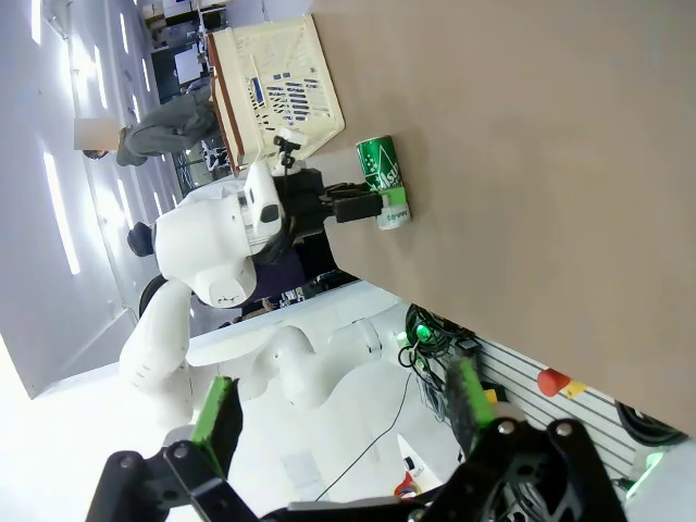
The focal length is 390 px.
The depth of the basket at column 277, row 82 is 24.8 inches.
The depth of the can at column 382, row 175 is 21.0 inches.
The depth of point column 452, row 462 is 38.8 inches.
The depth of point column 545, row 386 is 16.8 inches.
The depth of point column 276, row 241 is 19.5 inches.
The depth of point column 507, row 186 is 13.8 inches.
